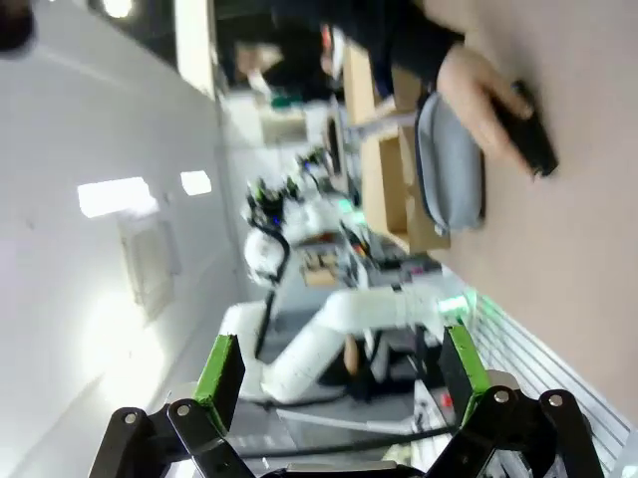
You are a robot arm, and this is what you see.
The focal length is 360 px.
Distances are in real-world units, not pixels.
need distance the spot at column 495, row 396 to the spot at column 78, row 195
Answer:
2557 millimeters
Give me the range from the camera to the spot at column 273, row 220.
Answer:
1073 millimeters
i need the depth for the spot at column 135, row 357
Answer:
2508 millimeters
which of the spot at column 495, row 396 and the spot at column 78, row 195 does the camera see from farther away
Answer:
the spot at column 78, row 195
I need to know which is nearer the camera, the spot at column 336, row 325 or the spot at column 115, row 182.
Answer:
the spot at column 336, row 325
